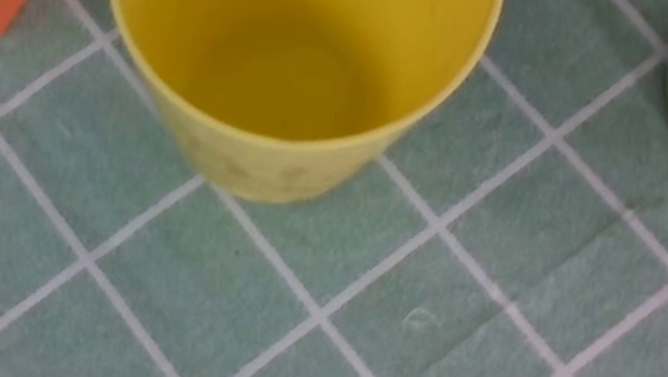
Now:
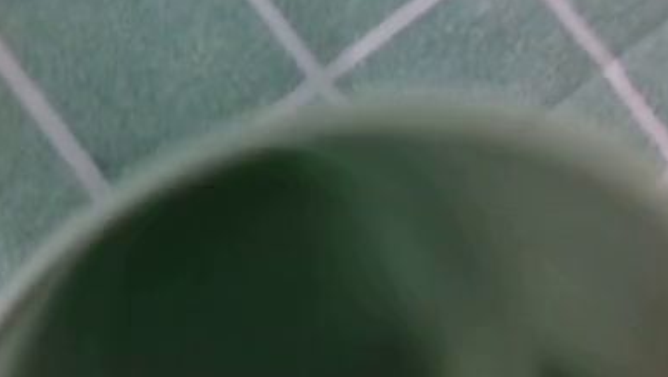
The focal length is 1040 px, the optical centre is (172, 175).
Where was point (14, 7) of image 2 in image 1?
out of view
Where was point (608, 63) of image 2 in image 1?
out of view
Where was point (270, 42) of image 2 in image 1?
out of view
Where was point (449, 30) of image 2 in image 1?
out of view
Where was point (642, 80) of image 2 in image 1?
out of view
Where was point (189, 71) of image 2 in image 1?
out of view
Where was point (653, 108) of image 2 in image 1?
out of view
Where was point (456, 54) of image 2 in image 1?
out of view
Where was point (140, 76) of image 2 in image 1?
out of view
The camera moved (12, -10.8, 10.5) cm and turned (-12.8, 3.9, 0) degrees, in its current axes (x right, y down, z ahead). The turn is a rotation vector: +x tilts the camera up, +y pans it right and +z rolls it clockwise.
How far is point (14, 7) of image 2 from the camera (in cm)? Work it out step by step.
Same point in image 1: out of view, so can't triangulate
Depth ≈ 18.3 cm
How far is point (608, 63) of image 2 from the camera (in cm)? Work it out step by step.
Same point in image 1: out of view, so can't triangulate
Depth ≈ 18.6 cm
